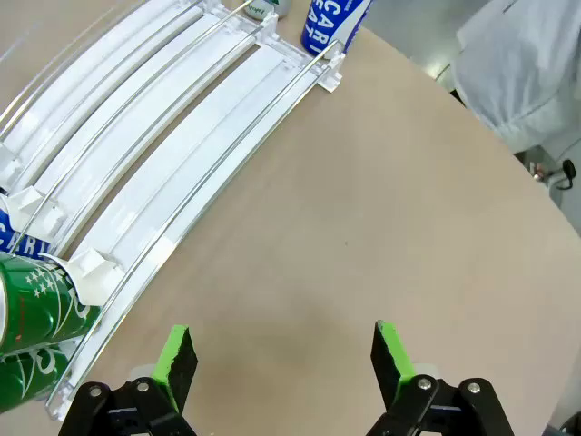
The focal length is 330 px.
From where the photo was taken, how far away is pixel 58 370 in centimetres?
17.4

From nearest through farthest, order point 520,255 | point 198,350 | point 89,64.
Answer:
point 198,350 < point 89,64 < point 520,255

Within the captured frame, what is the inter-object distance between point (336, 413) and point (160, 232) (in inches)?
7.99

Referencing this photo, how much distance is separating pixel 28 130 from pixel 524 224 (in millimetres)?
531

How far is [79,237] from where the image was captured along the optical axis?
22.7 centimetres

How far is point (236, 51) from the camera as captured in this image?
0.281 m

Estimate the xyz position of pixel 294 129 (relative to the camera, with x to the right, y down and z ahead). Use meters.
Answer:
(0.003, -0.084, 0.282)

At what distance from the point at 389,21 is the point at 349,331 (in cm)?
182.9

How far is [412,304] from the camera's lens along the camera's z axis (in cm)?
26.9

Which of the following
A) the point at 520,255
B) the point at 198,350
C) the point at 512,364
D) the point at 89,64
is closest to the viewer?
the point at 198,350

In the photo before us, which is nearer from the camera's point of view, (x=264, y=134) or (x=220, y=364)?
(x=220, y=364)

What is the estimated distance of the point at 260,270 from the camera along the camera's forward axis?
0.830 ft

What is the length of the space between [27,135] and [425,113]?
1.309 ft

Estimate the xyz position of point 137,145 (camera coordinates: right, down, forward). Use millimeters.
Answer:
(-127, -65, 248)

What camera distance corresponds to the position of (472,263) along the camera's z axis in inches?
11.37

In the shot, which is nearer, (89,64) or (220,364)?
(220,364)

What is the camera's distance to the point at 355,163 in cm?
28.6

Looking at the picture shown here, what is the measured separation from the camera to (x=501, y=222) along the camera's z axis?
306 mm

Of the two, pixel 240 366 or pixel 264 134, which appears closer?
pixel 240 366

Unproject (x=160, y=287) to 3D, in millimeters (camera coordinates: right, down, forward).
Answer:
(-101, 48, 237)

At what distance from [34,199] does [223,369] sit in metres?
0.205

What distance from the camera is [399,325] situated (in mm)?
264

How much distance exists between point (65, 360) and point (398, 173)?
0.322 meters
